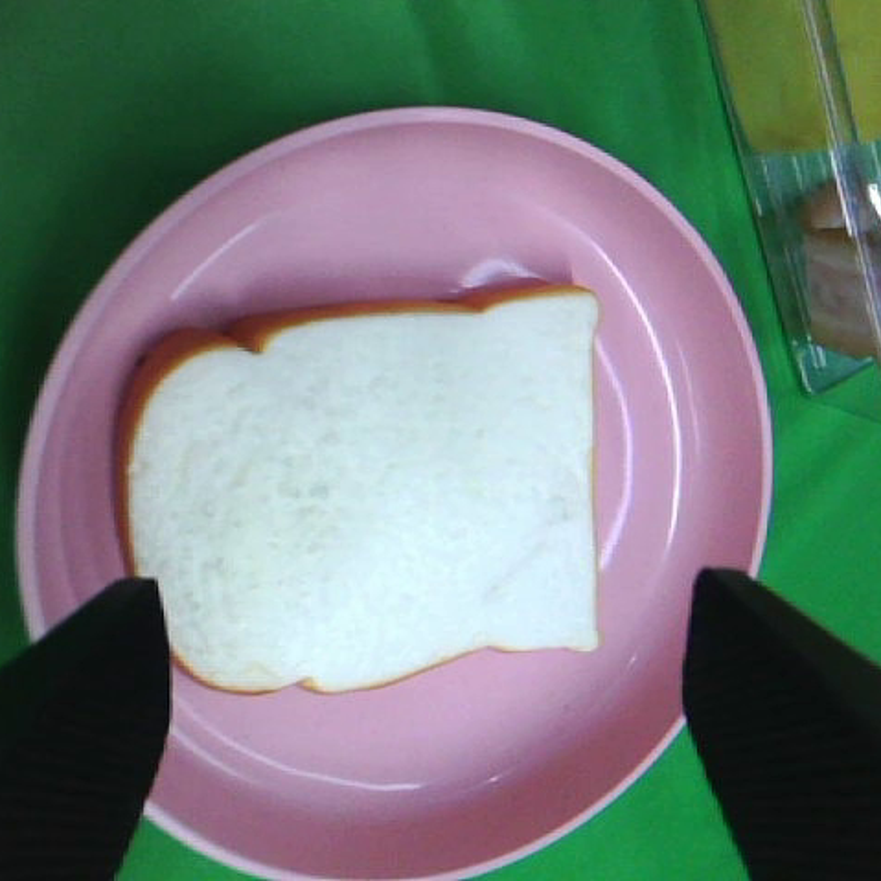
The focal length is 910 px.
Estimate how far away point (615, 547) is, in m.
0.29
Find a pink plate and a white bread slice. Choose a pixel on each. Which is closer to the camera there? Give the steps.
Pink plate: pixel (447, 771), depth ≈ 26.9 cm
White bread slice: pixel (357, 480), depth ≈ 23.1 cm
Compare the depths: 23.1 < 26.9
Answer: white bread slice
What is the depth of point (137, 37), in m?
0.22
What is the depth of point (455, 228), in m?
0.25
